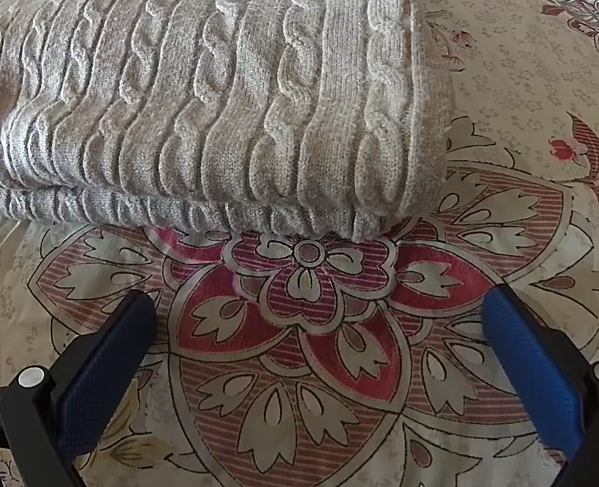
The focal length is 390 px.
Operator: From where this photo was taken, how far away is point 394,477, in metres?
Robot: ~0.09m
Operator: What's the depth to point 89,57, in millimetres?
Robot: ~120mm
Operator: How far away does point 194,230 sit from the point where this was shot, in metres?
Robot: ~0.13m
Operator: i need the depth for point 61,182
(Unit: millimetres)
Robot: ~115mm
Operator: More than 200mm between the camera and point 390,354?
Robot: no
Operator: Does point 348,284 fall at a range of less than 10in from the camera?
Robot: yes
